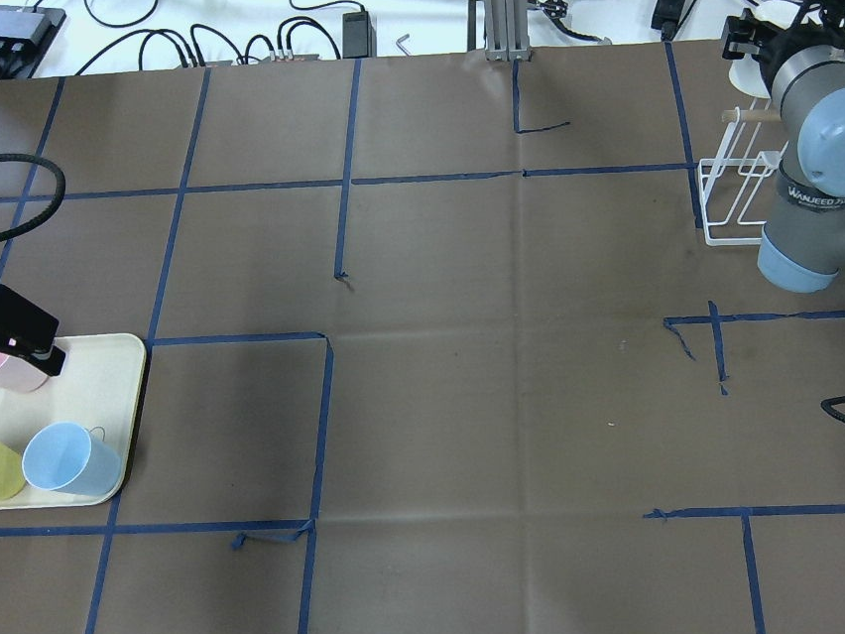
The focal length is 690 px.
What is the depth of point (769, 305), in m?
0.875
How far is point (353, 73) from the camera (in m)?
1.083
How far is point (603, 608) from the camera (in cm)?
74.1
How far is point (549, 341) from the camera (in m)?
0.873
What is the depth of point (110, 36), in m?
1.252
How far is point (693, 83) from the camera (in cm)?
103.5
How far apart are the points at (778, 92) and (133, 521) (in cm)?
83.2
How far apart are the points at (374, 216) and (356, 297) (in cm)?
12.8
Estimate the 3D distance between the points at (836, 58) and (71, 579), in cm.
95.7
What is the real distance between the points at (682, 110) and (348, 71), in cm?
51.6
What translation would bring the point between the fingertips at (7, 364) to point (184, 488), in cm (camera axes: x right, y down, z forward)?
2.7, 15.7, 25.6
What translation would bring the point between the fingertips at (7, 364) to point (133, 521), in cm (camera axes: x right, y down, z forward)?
-2.5, 19.2, 23.9
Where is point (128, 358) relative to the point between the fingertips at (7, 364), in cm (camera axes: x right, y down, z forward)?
-7.9, 0.5, 32.9
